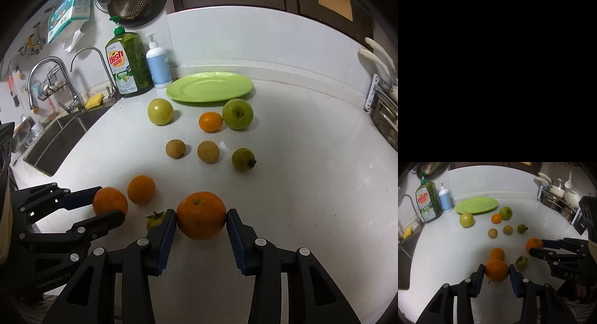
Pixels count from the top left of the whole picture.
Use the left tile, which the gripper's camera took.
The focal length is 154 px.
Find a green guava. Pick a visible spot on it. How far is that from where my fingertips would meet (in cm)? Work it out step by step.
Where the fingertips would meet: at (202, 213), depth ≈ 12.9 cm
Green guava: at (242, 159), depth ≈ 17.5 cm
Ahead = object depth - fingertip depth = 17.5 - 12.9 = 4.6 cm
Right of the fingertips ≈ 4.8 cm
Down from the fingertips ≈ -5.0 cm
Distance = √(ahead² + right² + down²) = √(4.6² + 4.8² + (-5.0)²) = 8.3 cm
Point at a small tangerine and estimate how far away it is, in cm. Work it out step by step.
Position in the image: (210, 121)
Edges: (198, 122), (223, 122)
Apparent size = 223 - 198 = 25 px
Physical size ≈ 3.9 cm
Depth = focal length · physical size / apparent size = 154 · 3.9 / 25 = 24.0 cm
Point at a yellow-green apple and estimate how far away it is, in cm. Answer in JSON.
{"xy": [160, 111], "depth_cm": 25.0}
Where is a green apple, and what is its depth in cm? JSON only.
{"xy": [237, 113], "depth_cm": 21.4}
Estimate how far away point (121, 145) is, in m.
0.260
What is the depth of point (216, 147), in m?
0.193
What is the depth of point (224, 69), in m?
0.400
